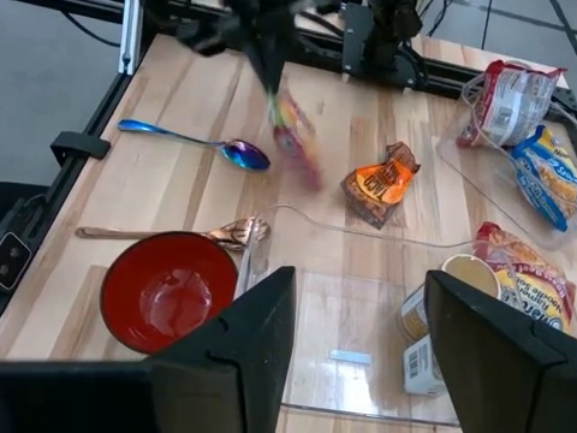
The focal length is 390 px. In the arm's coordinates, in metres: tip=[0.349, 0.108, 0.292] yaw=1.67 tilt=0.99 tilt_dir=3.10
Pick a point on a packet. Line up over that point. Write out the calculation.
Packet: at (291, 136)
Going straight down, the gripper lands at: (270, 429)
Error right in the picture ≈ -0.006 m (measured parallel to the ground, though from here the point appears right of the landing spot)
Error up in the picture ≈ 0.303 m
Picture right, in the arm's axes = (cos(yaw), sin(yaw)) = (cos(1.67), sin(1.67)) = (-0.099, 0.995)
Picture up, in the arm's axes = (-sin(yaw), cos(yaw)) = (-0.995, -0.099)
Move = error right × picture right + error up × picture up = -0.006 × (-0.099, 0.995) + 0.303 × (-0.995, -0.099) = (-0.301, -0.036) m
Goal = tip + move = (0.349, 0.108) + (-0.301, -0.036) = (0.048, 0.072) m
Distance to move = √((-0.301)² + (-0.036)²) = 0.303 m
Lined up to begin with (within 0.02 m)? 0.303 ≥ 0.02, so no
